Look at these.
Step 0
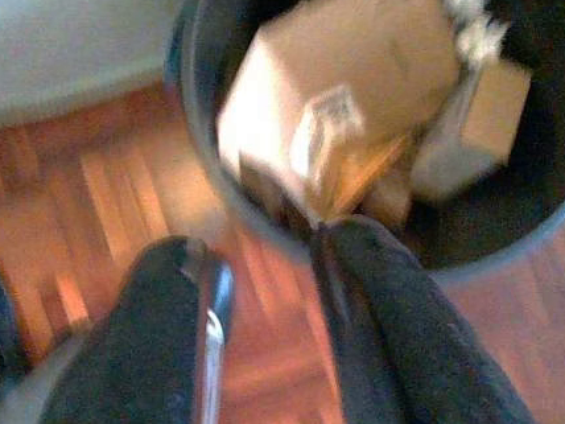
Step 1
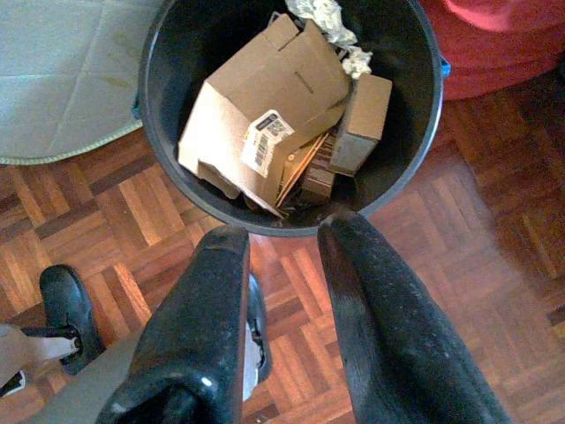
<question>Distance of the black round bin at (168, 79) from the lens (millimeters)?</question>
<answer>About 377 mm from the camera.</answer>
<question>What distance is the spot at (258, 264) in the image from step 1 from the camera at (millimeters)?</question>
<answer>634 mm.</answer>
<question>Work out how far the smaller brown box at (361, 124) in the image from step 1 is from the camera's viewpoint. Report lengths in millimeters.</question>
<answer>It's 394 mm away.</answer>
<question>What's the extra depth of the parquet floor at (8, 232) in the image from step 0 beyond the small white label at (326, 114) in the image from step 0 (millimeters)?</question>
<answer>Just about 146 mm.</answer>
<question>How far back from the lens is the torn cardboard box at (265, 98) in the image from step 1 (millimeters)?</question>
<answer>It's 445 mm away.</answer>
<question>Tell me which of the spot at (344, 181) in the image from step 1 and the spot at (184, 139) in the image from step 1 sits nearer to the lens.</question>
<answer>That's the spot at (184, 139) in the image from step 1.</answer>
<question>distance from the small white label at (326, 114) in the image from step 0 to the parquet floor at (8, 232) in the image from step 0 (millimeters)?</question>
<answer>About 416 mm.</answer>
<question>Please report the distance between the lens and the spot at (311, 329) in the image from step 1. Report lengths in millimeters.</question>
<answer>632 mm, roughly.</answer>
